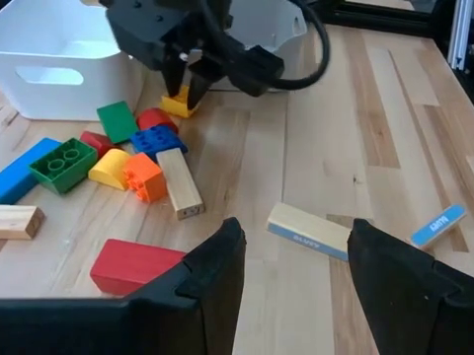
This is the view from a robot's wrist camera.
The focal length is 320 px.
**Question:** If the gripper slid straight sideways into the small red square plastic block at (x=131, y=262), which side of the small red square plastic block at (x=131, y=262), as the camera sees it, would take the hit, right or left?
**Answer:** right

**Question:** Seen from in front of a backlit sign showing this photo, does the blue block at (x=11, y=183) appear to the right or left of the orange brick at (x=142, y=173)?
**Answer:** left

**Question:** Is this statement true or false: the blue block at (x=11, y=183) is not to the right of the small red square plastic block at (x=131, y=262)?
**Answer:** true

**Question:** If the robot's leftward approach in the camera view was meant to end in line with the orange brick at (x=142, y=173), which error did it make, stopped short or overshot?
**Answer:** stopped short

